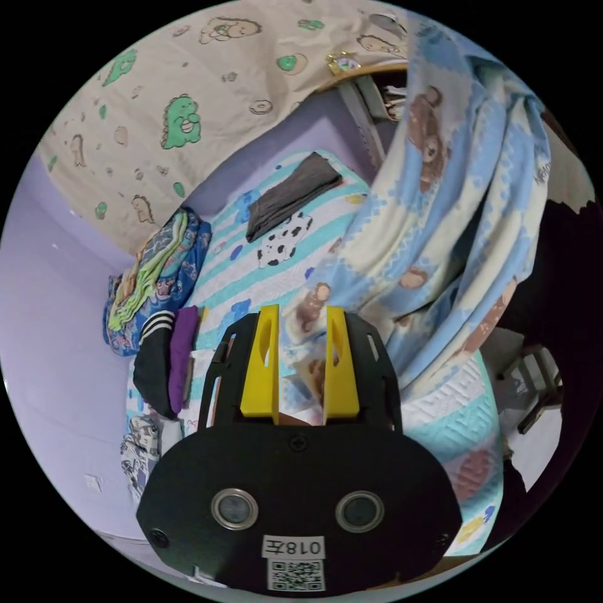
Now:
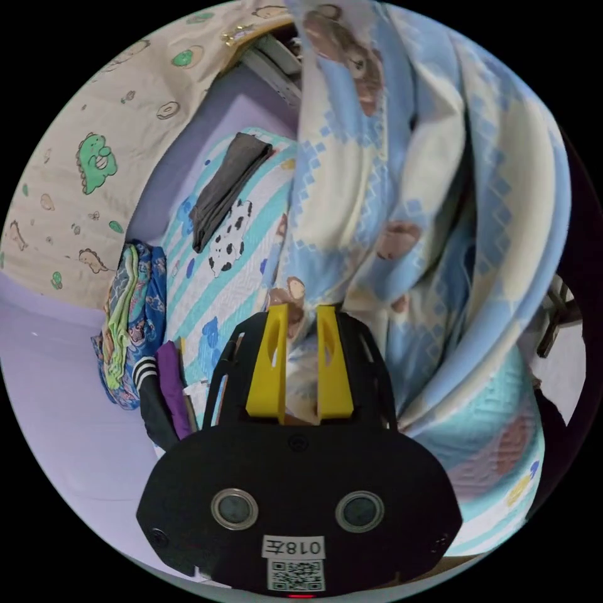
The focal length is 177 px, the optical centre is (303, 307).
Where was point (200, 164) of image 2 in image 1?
[270, 166]
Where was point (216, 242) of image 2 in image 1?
[269, 239]
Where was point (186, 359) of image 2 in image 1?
[204, 327]
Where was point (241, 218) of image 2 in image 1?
[299, 228]
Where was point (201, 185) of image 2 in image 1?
[267, 185]
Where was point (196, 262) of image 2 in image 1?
[244, 249]
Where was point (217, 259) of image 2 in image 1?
[265, 254]
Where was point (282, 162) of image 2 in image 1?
[347, 195]
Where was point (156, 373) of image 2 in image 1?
[171, 328]
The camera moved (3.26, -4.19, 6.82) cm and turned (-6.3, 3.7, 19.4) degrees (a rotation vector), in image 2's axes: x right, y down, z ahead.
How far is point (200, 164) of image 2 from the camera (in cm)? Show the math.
Match in image 1: (270, 166)
Lens distortion: too large to triangulate
Depth by eye ≈ 65.2 cm
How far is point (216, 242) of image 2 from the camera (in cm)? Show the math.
Match in image 1: (269, 239)
Lens distortion: too large to triangulate
Depth by eye ≈ 52.1 cm
